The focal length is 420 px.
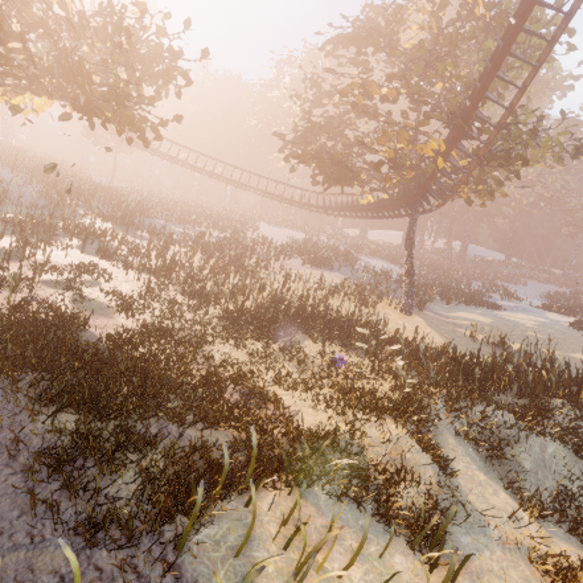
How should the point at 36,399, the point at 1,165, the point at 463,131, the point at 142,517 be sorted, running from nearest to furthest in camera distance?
the point at 142,517, the point at 36,399, the point at 463,131, the point at 1,165

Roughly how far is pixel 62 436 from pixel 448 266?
60175 mm

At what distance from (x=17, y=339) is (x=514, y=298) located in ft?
146

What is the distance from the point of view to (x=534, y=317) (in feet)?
112

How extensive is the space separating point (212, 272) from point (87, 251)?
19.5 ft

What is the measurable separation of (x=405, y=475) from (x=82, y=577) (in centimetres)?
665

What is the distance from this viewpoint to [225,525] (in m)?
6.88

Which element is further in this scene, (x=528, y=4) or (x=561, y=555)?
(x=528, y=4)

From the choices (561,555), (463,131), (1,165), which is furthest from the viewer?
(1,165)

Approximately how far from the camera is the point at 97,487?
630 centimetres

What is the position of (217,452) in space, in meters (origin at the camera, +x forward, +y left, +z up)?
(8.58, 1.49, -3.14)

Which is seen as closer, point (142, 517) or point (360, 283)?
point (142, 517)

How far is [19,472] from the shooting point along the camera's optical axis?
651cm

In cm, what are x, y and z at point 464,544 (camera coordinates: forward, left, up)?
(923, -345, -503)

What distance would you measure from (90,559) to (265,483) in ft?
10.6

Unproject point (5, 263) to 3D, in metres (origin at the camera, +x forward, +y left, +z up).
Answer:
(14.85, 10.48, 1.05)

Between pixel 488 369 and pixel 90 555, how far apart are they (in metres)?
14.5

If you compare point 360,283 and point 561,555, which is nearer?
point 561,555

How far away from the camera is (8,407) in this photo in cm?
786

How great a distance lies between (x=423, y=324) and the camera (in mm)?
25572

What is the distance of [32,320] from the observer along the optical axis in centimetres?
1120

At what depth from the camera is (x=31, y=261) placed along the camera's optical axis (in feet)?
52.3

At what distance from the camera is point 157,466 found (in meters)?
7.57
